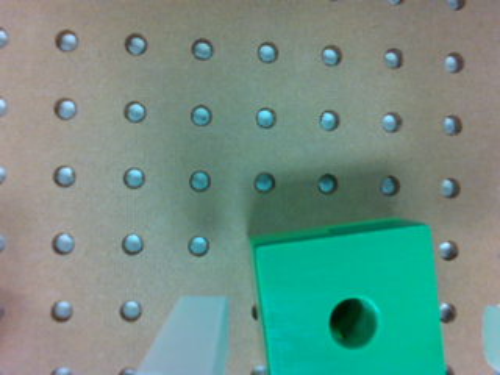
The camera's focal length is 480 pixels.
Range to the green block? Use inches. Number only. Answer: 6.9
